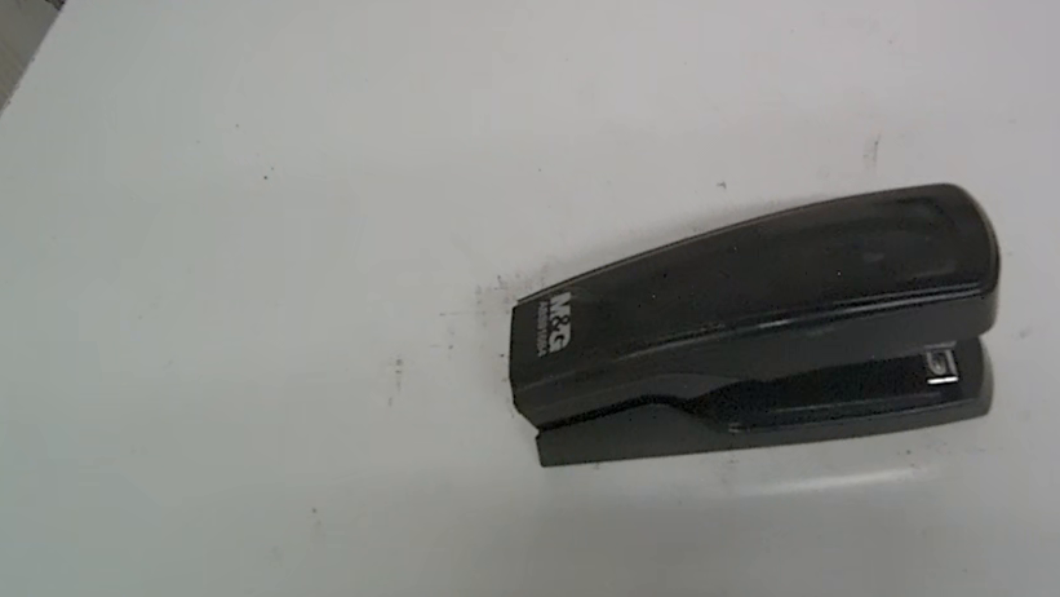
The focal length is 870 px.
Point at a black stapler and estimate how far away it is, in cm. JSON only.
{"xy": [799, 324], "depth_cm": 16.9}
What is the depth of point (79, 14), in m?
0.350
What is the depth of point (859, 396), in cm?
18.8
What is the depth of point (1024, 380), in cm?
19.7
